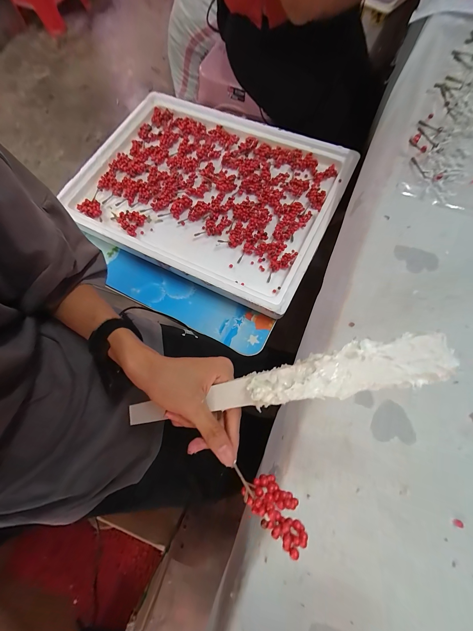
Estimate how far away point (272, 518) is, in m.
0.195
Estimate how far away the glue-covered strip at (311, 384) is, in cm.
22.0
